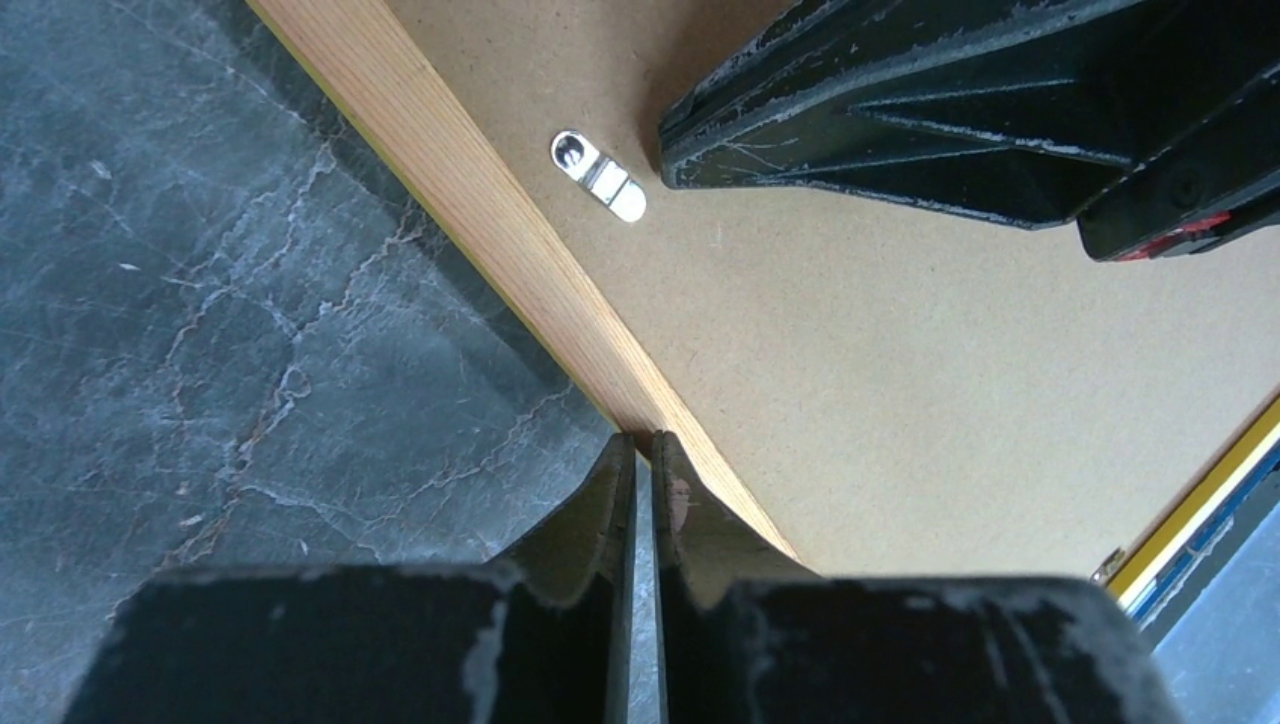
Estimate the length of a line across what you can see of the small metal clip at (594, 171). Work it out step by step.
Actual size: about 2.3 cm
Edge pixels: (555, 139), (643, 211)
Apparent size = sqrt((643 - 555)^2 + (211 - 139)^2) = 114 px
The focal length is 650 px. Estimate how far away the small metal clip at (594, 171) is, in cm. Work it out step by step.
Depth = focal length * actual size / apparent size = 650 * 2.3 / 114 = 13.1 cm
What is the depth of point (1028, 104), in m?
0.107
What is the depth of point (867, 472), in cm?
20.4
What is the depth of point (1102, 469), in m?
0.277
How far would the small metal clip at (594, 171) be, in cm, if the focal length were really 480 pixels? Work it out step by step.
Depth = focal length * actual size / apparent size = 480 * 2.3 / 114 = 9.7 cm
